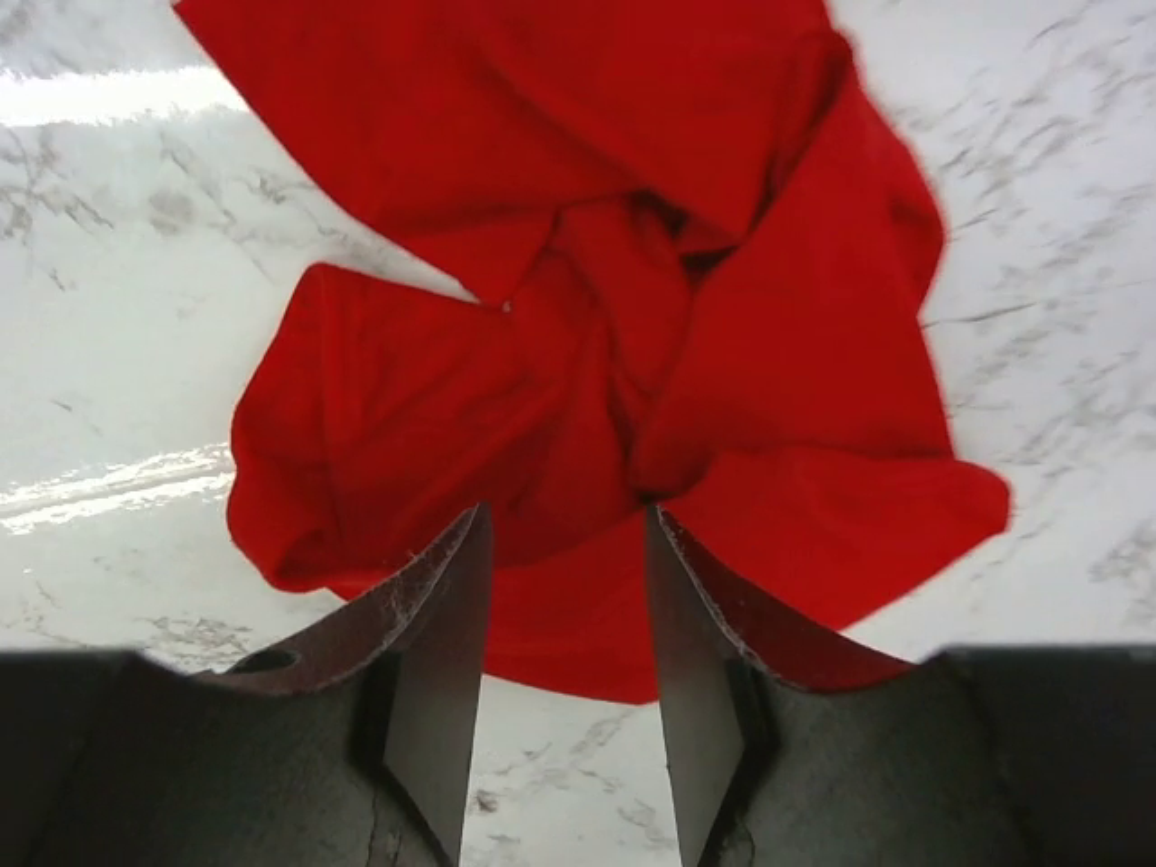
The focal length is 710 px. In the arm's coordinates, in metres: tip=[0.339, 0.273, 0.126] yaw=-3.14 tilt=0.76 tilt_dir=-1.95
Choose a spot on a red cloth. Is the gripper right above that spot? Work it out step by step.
Red cloth: at (587, 396)
Spot straight below the gripper: (477, 455)
Gap right in the picture: about 0.032 m
Gap up in the picture: about 0.020 m
Picture right, in the arm's axes = (cos(yaw), sin(yaw)) = (cos(-3.14), sin(-3.14)) = (-1.000, -0.002)
Picture up, in the arm's axes = (-sin(yaw), cos(yaw)) = (0.002, -1.000)
Move = gap right * picture right + gap up * picture up = 0.032 * (-1.000, -0.002) + 0.020 * (0.002, -1.000) = (-0.032, -0.020) m
New position = tip + move = (0.339, 0.273) + (-0.032, -0.020) = (0.307, 0.253) m
Distance to move = sqrt((-0.032)^2 + (-0.020)^2) = 0.038 m
Lined up (within 0.02 m)? 0.038 >= 0.02, so no
